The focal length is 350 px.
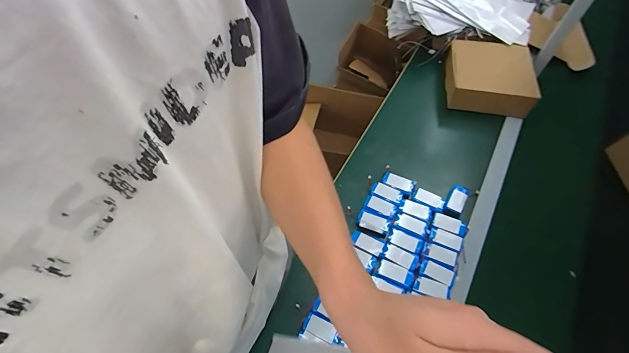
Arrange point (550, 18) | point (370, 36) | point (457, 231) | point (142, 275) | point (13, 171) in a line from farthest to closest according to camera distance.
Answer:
point (370, 36) > point (550, 18) > point (457, 231) > point (142, 275) > point (13, 171)

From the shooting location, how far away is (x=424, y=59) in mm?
1038

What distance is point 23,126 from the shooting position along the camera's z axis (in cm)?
16.4

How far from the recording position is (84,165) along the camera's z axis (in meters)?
0.192

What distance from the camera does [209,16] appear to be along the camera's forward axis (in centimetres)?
23.7

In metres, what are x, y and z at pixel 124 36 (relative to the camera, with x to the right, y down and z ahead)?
(-0.102, -0.075, 0.190)

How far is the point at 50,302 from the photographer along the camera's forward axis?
198mm

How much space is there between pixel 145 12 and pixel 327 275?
0.212m

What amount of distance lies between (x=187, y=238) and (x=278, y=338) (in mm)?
202

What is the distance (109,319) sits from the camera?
240 millimetres

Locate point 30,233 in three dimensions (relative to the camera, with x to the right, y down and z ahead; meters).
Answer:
(-0.145, 0.029, 0.181)

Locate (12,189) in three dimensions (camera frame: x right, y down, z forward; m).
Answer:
(-0.144, 0.006, 0.169)

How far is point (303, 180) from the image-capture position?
0.333 metres

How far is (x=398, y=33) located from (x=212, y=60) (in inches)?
36.76

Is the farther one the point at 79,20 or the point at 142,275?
the point at 142,275

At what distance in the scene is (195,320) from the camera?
33.7cm

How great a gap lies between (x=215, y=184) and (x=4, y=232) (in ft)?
0.483

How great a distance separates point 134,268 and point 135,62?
0.440 feet

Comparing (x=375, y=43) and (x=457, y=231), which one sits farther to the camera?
(x=375, y=43)

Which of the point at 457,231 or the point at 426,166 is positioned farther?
the point at 426,166

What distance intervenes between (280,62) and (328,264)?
0.650 feet

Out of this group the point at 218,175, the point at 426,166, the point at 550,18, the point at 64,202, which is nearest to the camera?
the point at 64,202

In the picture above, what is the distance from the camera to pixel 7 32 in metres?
0.149
